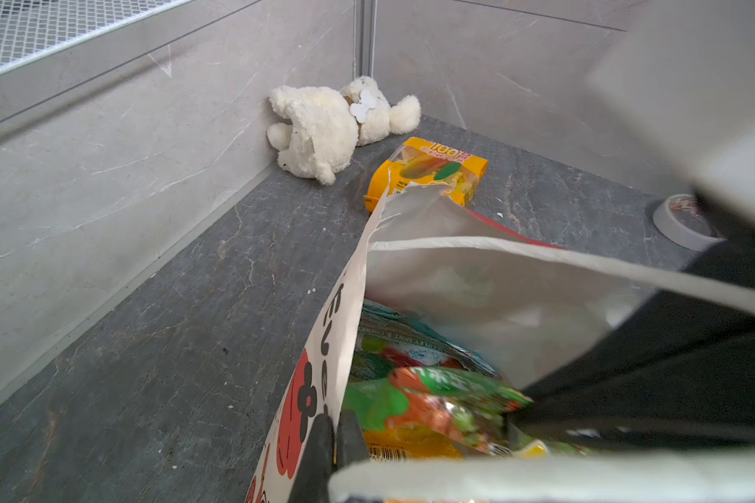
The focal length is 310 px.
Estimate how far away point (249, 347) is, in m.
0.390
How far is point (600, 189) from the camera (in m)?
0.527
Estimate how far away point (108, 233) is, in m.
0.414
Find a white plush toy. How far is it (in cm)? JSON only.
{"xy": [338, 120], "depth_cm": 51.2}
